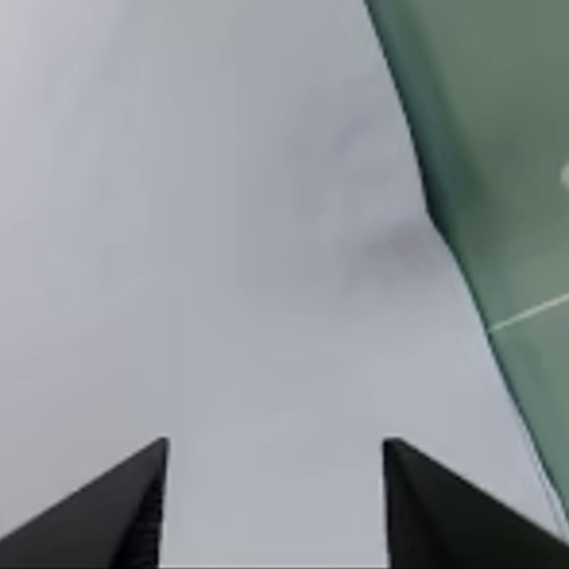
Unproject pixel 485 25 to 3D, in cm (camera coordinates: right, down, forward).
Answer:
(5.2, -6.8, 23.3)

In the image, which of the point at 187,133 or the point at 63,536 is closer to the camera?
the point at 63,536

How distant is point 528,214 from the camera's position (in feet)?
0.792

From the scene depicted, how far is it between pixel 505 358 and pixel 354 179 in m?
0.070

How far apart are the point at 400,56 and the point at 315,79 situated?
3.0 centimetres

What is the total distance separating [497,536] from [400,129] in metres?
0.143

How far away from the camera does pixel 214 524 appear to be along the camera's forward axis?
0.356 m

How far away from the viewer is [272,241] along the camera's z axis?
29.9 cm

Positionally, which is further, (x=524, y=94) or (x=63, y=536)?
(x=524, y=94)

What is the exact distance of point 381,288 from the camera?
277mm

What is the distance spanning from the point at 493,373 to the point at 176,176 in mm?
133

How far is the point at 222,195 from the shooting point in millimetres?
308

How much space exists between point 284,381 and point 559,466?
0.099m

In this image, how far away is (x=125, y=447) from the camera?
14.90 inches

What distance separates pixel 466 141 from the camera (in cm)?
24.6

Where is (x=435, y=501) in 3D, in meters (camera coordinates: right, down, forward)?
(0.027, 0.039, 0.158)

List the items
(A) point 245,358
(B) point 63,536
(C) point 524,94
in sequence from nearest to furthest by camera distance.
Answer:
(B) point 63,536 < (C) point 524,94 < (A) point 245,358

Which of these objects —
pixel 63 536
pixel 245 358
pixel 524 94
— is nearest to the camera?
pixel 63 536

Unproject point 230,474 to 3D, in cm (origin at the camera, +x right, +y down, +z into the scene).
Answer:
(-2.1, 7.4, 34.3)

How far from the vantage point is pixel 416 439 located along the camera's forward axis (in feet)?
0.931

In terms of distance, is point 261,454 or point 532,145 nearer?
point 532,145

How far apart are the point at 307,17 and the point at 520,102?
0.233ft

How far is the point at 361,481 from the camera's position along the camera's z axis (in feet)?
0.997
